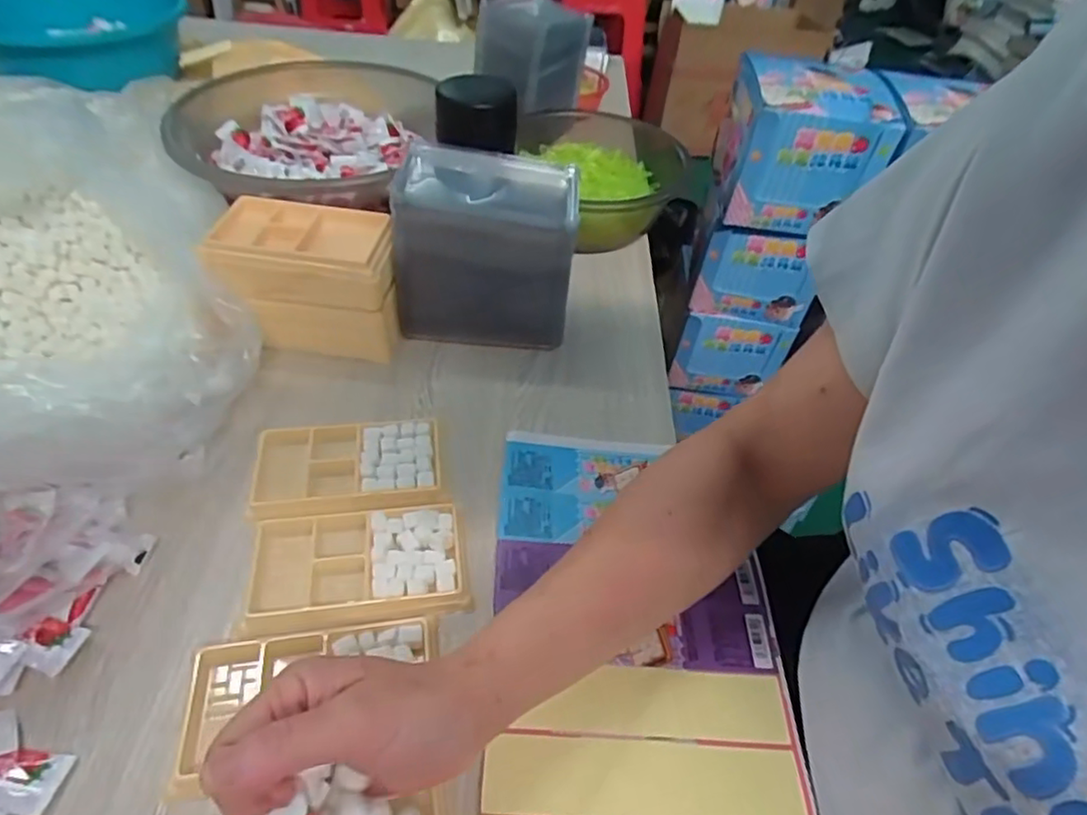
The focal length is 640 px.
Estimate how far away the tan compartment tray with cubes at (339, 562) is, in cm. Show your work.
Edge pixels: (249, 580), (464, 559)
Real size: about 13.6 cm
Size in pixels = sqrt((464 - 249)^2 + (580 - 559)^2) = 216 px
Distance = focal length * real size / size in pixels = 640 * 13.6 / 216 = 40.3 cm
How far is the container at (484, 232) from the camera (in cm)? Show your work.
Edge pixels: (484, 151), (484, 345)
Real size: about 16.2 cm
Size in pixels = 345 - 151 = 194 px
Distance = focal length * real size / size in pixels = 640 * 16.2 / 194 = 53.4 cm
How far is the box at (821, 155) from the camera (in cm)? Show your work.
Edge pixels: (715, 145), (899, 144)
Real size: about 20.6 cm
Size in pixels = sqrt((899 - 715)^2 + (145 - 144)^2) = 184 px
Distance = focal length * real size / size in pixels = 640 * 20.6 / 184 = 71.7 cm
